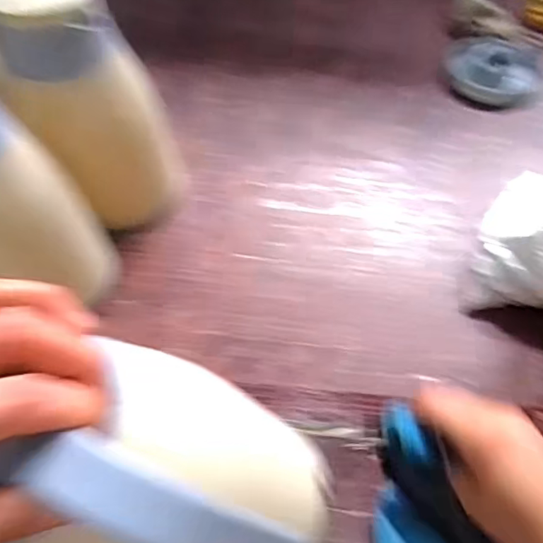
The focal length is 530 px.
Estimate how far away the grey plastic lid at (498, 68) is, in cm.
82.0
